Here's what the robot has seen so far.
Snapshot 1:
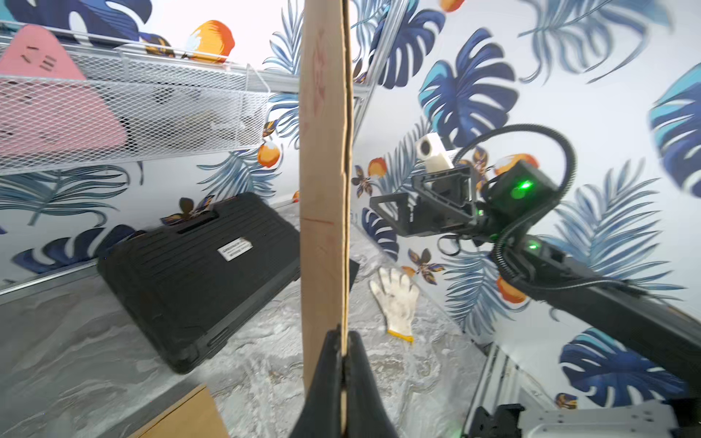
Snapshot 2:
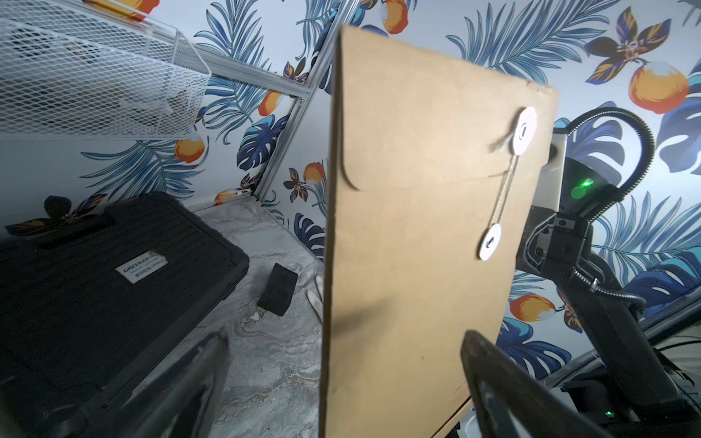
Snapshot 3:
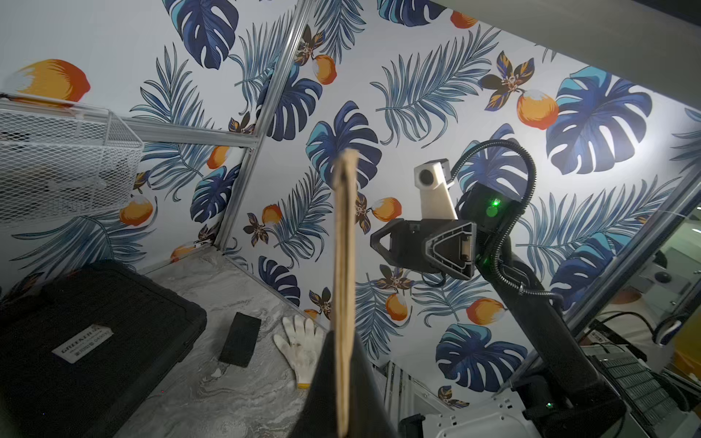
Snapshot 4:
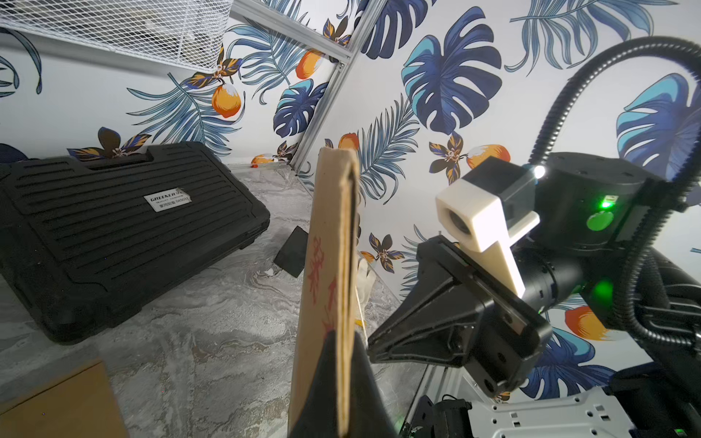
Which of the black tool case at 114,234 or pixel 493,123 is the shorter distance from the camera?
The black tool case at 114,234.
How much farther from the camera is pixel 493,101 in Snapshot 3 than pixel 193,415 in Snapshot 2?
54.4 cm.
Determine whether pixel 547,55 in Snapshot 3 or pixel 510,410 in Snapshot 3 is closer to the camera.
Pixel 510,410 in Snapshot 3.
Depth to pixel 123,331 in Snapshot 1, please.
44.4 cm.
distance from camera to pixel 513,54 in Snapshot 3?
59.7 cm.
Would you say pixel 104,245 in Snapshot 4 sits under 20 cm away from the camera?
No.
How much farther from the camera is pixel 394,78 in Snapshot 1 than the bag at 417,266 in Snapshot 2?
64.2 cm.
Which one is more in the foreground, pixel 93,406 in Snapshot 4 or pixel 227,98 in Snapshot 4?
Pixel 93,406 in Snapshot 4.
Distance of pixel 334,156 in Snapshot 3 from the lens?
77.7 cm.
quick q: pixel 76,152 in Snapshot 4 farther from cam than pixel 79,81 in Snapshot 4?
Yes.
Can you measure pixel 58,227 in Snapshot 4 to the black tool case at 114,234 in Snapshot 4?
5.8 cm.
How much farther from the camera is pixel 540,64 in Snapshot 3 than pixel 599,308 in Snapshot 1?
27.4 cm.
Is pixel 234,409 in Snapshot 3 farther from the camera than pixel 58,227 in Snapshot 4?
Yes.
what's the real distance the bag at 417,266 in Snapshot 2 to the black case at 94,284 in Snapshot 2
49.5 cm.
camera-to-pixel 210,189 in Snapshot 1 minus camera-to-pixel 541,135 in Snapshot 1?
10.4 cm.
